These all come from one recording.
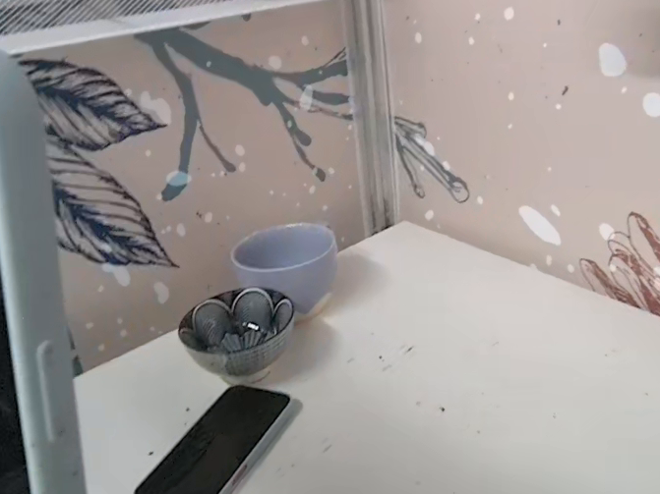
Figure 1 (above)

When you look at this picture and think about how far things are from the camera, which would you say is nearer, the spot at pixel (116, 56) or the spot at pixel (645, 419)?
The spot at pixel (645, 419).
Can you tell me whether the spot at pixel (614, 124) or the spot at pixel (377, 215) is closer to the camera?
The spot at pixel (614, 124).
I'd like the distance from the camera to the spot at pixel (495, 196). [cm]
83.1 centimetres.
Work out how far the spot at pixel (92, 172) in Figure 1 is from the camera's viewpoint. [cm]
75.6 centimetres.
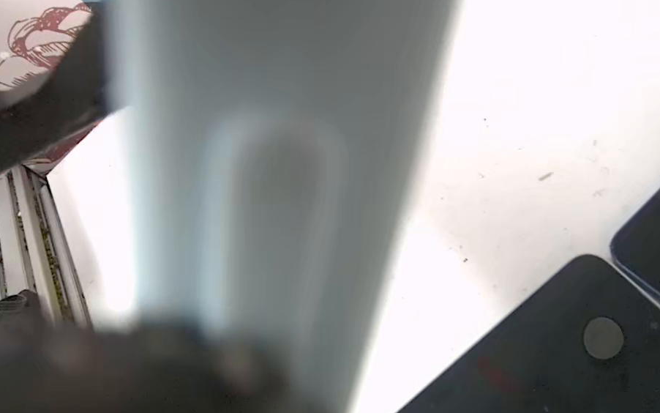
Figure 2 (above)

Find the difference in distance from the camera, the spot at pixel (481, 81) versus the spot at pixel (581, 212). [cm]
7.1 centimetres.
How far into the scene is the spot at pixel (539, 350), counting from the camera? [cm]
23.3 centimetres.
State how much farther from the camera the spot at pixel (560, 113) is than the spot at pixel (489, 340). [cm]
4.5 centimetres.
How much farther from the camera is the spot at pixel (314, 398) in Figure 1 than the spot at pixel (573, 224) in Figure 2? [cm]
37.4 centimetres.
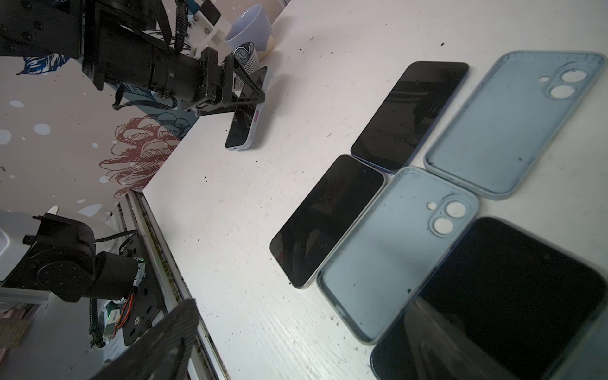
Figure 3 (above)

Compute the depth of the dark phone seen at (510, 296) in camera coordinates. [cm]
14.6 centimetres.
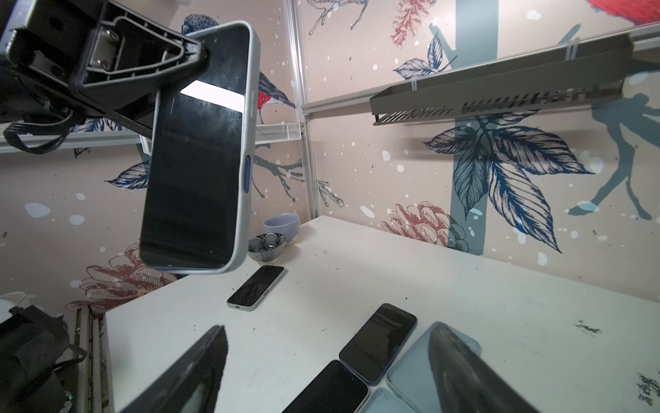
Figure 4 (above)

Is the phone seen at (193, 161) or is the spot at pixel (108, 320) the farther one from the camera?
The spot at pixel (108, 320).
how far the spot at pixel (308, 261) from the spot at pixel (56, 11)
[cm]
59.1 centimetres.
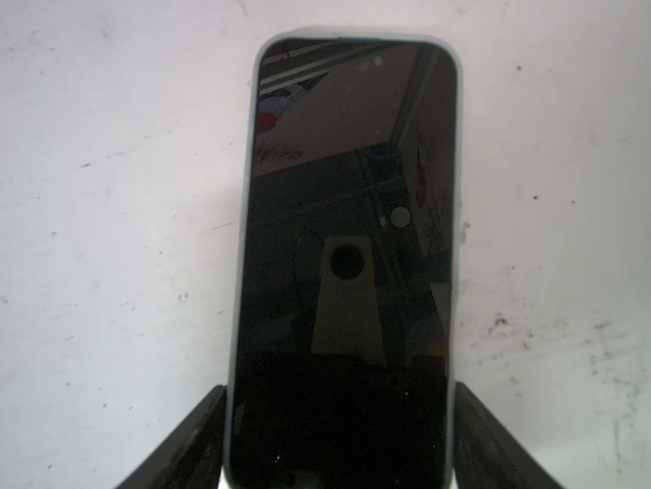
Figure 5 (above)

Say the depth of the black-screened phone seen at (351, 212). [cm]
9.8 centimetres.
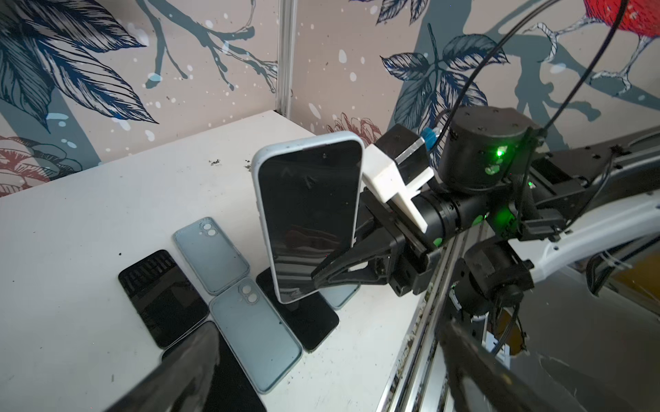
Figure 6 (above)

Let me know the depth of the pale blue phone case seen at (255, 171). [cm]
13.2 centimetres.
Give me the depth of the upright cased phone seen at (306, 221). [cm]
17.1 centimetres.
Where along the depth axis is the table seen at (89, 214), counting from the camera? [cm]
43.3 centimetres.
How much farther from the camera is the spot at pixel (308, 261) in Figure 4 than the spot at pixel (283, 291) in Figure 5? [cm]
56.2 centimetres.
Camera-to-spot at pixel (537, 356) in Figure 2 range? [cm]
23.2 centimetres.
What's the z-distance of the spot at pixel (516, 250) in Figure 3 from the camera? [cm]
15.4 centimetres.
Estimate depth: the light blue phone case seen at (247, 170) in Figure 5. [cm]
10.3 centimetres.
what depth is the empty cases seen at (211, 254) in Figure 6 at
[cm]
41.9 centimetres.
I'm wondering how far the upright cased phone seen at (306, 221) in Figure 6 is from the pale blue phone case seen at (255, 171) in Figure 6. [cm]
5.6 centimetres.
